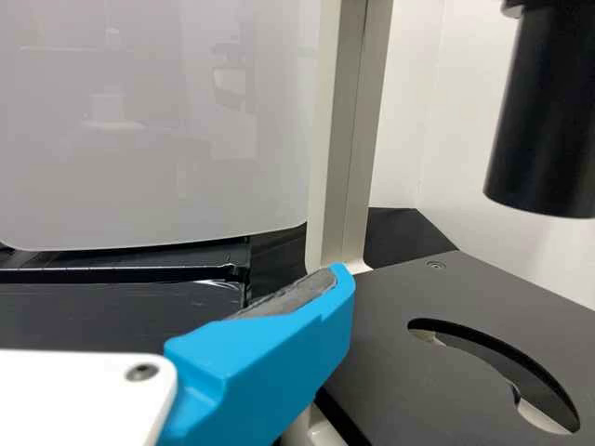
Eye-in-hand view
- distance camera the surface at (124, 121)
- 31 cm
